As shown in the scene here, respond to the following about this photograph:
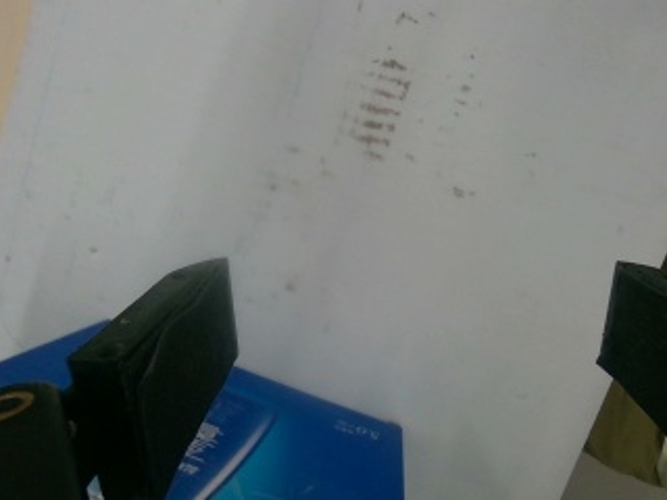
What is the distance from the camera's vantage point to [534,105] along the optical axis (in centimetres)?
31.5

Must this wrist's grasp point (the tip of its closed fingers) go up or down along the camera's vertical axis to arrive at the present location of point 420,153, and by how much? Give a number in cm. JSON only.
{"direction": "up", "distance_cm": 7.9}

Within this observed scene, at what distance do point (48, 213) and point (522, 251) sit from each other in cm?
36.2

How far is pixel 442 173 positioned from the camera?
0.328m

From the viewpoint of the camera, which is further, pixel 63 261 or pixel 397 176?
pixel 63 261

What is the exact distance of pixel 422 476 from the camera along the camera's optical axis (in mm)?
353

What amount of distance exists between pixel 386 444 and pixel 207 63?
0.304 m

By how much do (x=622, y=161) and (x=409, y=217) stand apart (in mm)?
161

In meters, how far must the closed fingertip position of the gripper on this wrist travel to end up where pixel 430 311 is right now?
0.237

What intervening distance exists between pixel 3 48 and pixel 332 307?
0.314m

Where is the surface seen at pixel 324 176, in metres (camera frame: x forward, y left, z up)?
(0.338, 0.006, 0.055)

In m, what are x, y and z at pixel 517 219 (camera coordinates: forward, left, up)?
(0.325, -0.137, 0.023)

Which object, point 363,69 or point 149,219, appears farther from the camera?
point 149,219

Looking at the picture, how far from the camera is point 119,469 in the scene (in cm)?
6.8

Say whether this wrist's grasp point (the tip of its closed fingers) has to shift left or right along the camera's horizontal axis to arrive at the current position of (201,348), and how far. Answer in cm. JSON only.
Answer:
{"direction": "left", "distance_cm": 4.3}

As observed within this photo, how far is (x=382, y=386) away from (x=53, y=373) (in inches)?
8.49

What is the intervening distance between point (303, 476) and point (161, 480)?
0.207 metres

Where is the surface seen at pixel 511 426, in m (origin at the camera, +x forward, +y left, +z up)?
(0.342, -0.139, -0.138)

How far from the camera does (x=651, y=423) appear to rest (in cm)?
41.7

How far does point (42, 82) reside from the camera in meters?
0.356

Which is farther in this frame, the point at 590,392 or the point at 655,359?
the point at 590,392

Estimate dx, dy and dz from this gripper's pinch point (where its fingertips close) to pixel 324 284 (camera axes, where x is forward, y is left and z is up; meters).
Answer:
(0.235, 0.026, -0.019)

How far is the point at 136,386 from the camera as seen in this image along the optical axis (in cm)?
6.5

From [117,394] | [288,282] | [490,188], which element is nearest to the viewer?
[117,394]

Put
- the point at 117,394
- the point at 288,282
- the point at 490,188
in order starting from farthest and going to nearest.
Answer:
the point at 288,282 > the point at 490,188 > the point at 117,394

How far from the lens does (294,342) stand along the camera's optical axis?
1.161ft

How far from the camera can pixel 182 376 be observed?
0.077 meters
